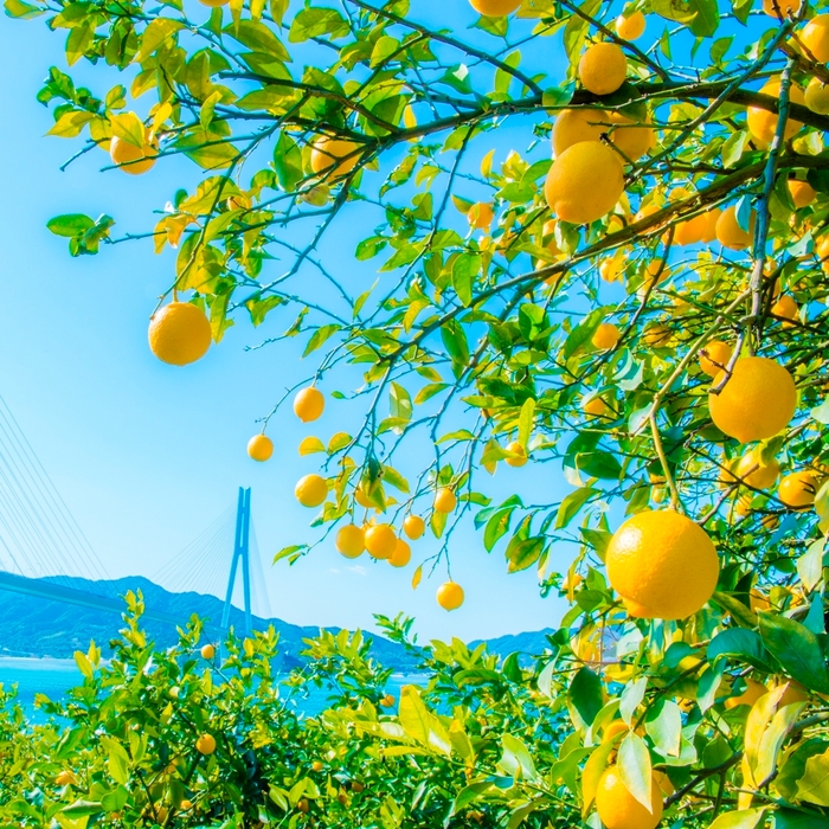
**How much is the distance from the citrus fruit at 662,565 to the green leaf at 636,769?
A: 28.5 centimetres
B: 3.5 centimetres
C: 14.2 centimetres
D: 7.1 centimetres**
C: 14.2 centimetres

**how far is point 610,72 from point 772,409 in real life
A: 35.9 centimetres
B: 121.7 centimetres
C: 54.0 centimetres
D: 81.1 centimetres**
A: 35.9 centimetres

**Depth estimate for the citrus fruit at 662,565, please.
A: 65.9 centimetres
B: 262.6 centimetres
C: 131.6 centimetres
D: 33.0 centimetres**
A: 65.9 centimetres

**Which one's further back, the green leaf at 636,769 or point 610,72?
A: the green leaf at 636,769
B: point 610,72**
B: point 610,72

**Quick sanity check: point 653,570 more than 27 centimetres out from the camera?
A: No
B: Yes**
B: Yes

**What's the distance from my viewpoint to point 625,545?
A: 68.6 centimetres
B: 128.1 centimetres**
A: 68.6 centimetres

